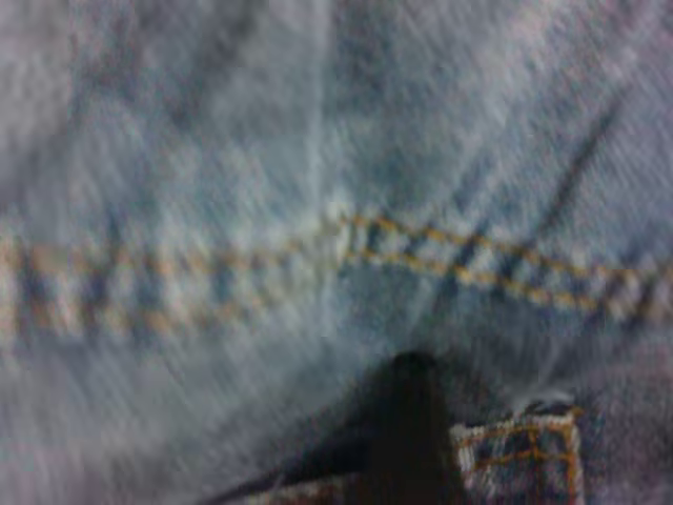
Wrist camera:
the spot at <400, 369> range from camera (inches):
5
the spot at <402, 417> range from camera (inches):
4
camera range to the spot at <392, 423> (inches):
4
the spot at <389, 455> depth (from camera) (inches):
4
